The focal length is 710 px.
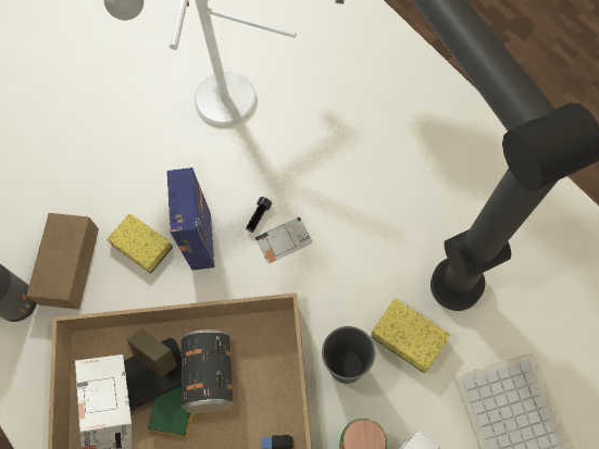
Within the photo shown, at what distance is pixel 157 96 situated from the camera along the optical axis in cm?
134.2

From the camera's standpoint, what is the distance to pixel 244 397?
113.1 cm

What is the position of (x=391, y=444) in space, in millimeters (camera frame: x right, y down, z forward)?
(142, 338, 1100)

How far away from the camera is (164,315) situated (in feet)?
3.758

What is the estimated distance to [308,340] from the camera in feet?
3.817

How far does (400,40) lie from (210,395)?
0.760m

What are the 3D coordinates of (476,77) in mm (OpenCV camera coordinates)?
(189, -157, 759)

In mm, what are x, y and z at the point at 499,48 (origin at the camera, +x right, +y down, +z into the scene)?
(213, -187, 756)

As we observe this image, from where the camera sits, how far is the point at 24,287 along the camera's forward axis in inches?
45.53

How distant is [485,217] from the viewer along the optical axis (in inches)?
34.28

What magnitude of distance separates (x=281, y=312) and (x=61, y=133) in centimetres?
53.3

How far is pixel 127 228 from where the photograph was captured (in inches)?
47.90

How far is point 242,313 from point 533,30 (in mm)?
1778

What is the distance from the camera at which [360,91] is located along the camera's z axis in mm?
1331

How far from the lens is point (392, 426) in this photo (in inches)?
43.69
